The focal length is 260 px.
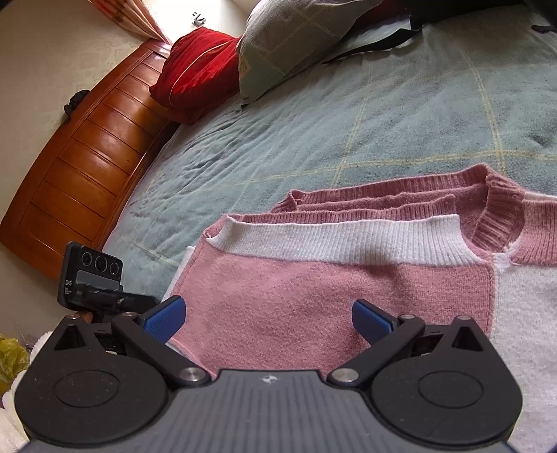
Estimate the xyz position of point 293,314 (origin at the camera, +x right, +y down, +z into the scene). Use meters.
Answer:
(0.017, 0.053, 0.177)

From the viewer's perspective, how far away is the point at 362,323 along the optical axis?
11.9 cm

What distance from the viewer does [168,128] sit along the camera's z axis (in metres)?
1.24

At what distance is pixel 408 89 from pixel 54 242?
4.277 feet

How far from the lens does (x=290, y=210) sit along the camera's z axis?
0.26 metres

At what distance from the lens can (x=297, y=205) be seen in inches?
10.05

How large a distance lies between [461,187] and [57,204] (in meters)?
1.33

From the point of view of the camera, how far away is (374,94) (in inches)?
11.05

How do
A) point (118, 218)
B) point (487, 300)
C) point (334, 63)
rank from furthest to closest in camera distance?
point (118, 218), point (334, 63), point (487, 300)

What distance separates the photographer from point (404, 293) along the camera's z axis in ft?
0.43

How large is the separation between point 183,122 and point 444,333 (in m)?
1.18

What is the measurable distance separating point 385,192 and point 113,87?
1509 millimetres

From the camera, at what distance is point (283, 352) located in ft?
0.54

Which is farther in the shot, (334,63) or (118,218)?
(118,218)

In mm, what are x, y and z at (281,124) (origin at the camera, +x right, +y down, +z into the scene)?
(20, -199, 416)

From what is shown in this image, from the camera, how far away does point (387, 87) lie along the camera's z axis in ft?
0.89

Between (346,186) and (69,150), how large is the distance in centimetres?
130.4

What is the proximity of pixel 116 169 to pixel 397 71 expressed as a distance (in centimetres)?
123.1

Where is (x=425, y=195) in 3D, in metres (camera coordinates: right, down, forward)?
(0.113, -0.032, 0.162)

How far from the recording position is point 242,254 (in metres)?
0.27

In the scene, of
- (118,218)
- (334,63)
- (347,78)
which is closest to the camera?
(347,78)

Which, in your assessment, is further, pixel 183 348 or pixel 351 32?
pixel 351 32

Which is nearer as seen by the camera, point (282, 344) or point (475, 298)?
point (475, 298)
